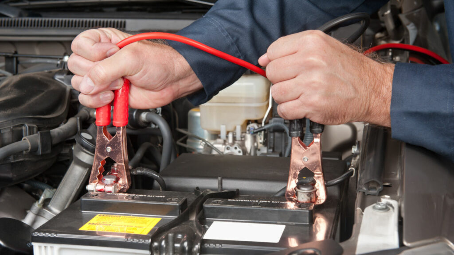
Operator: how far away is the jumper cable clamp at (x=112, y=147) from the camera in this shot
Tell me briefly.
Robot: From the lens, the jumper cable clamp at (x=112, y=147) is about 57.3 cm away.
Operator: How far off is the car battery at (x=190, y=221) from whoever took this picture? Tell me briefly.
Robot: Relative to the camera, the car battery at (x=190, y=221) sits at a depth of 51.9 cm.
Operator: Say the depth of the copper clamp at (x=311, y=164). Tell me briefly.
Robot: The estimated depth of the copper clamp at (x=311, y=164) from the camera is 54.2 cm.
